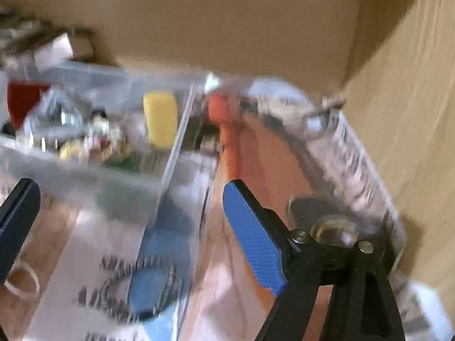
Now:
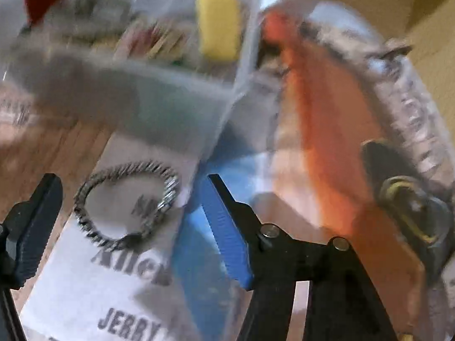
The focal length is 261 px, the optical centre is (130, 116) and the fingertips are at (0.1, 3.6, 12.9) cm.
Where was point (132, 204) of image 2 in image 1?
[97, 261]
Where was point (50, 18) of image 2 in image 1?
[29, 124]
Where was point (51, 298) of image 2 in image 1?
[44, 329]
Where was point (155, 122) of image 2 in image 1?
[111, 206]
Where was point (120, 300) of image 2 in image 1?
[94, 327]
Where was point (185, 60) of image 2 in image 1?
[133, 155]
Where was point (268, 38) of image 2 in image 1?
[209, 119]
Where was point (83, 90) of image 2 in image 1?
[57, 181]
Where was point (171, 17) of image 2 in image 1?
[125, 109]
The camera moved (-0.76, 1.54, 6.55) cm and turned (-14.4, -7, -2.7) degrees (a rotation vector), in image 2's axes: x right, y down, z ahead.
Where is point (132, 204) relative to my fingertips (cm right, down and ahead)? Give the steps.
Same point in image 1: (97, 261)
Lens distortion: too large to triangulate
Depth ≈ 15.3 cm
Right of the camera ≈ 0.1 cm
Down from the camera ≈ 5.4 cm
From the fingertips = (right, down, depth) − fingertips = (0.1, 5.4, 15.3) − (0.1, 3.6, 12.9) = (0.0, 1.8, 2.4) cm
Between the fingers? no
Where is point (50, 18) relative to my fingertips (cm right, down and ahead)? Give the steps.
Same point in image 1: (29, 124)
Lens distortion: too large to triangulate
Depth ≈ 18.8 cm
Right of the camera ≈ -6.3 cm
Down from the camera ≈ -7.7 cm
From the fingertips = (right, down, depth) − fingertips = (-6.3, -7.7, 18.8) − (0.1, 3.6, 12.9) = (-6.4, -11.3, 5.9) cm
Between the fingers? no
